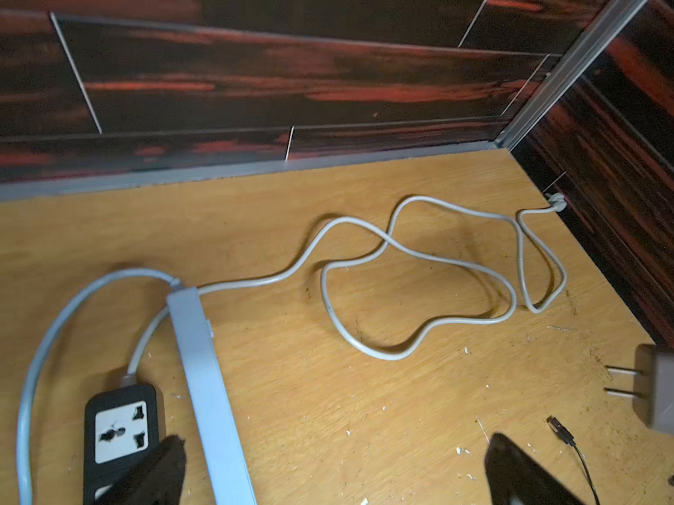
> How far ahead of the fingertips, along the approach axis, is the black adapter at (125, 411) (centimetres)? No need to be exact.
11 centimetres.
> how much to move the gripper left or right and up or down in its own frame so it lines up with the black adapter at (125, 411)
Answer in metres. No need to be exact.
0.16 metres to the left, 0.11 metres down.
